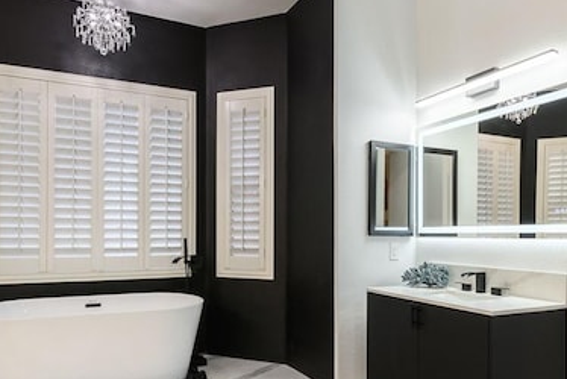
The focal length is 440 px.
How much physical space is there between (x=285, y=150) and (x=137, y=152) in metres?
1.23

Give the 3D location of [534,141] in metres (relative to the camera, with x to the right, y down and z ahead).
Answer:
(1.34, -0.24, 2.49)

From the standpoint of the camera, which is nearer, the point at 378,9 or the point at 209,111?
the point at 378,9

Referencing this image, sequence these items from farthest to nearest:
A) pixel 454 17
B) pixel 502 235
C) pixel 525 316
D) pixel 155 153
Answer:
pixel 155 153 → pixel 454 17 → pixel 502 235 → pixel 525 316

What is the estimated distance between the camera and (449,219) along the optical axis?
9.68 feet

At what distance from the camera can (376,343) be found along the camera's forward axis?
2.71 m

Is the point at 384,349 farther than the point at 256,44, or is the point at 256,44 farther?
the point at 256,44

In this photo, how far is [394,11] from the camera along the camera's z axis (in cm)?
332

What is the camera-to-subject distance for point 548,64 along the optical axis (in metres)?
2.48

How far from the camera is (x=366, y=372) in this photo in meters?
2.93

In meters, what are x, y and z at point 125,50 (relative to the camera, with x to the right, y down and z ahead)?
(-1.30, -1.12, 3.62)

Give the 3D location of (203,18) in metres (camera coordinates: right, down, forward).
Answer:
(-0.69, -1.43, 3.84)

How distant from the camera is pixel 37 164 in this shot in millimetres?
3232

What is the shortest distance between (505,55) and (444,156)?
2.20 feet

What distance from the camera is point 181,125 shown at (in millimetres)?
3802

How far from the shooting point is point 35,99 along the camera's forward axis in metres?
3.28

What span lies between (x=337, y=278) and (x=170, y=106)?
205 cm

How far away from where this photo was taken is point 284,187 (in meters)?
3.60

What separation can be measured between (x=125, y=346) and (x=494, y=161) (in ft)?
8.31

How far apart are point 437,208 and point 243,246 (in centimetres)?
156

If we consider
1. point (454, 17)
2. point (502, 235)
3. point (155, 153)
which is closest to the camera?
point (502, 235)

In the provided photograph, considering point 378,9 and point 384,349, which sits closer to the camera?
point 384,349

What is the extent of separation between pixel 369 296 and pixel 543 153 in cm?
125
